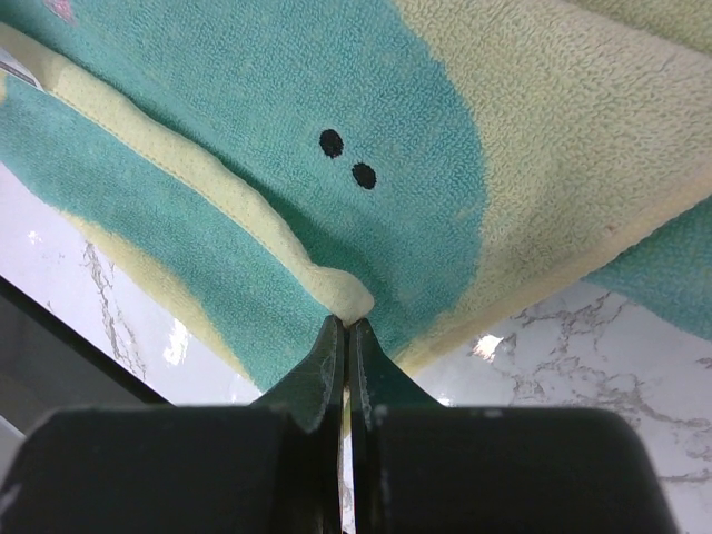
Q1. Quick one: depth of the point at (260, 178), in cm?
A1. 15.1 cm

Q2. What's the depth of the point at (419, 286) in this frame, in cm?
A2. 13.9 cm

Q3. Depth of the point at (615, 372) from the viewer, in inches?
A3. 5.3 in

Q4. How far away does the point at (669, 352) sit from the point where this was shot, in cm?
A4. 12.7 cm

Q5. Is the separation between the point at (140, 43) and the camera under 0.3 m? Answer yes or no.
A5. Yes

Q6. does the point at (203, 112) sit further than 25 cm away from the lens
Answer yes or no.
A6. No

